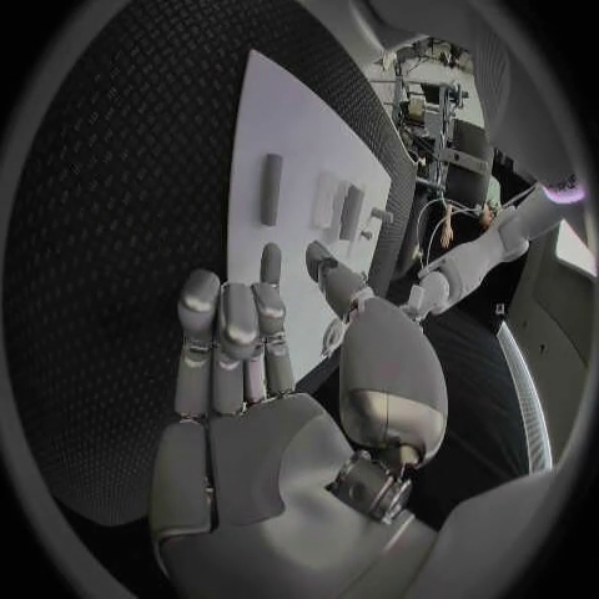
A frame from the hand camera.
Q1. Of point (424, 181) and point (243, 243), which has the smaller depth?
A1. point (243, 243)

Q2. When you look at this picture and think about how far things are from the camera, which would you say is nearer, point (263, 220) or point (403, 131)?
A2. point (263, 220)

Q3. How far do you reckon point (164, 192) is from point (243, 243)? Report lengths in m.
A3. approximately 0.078 metres

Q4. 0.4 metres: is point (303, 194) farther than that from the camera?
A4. no

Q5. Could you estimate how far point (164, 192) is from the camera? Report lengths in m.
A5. approximately 0.090 metres

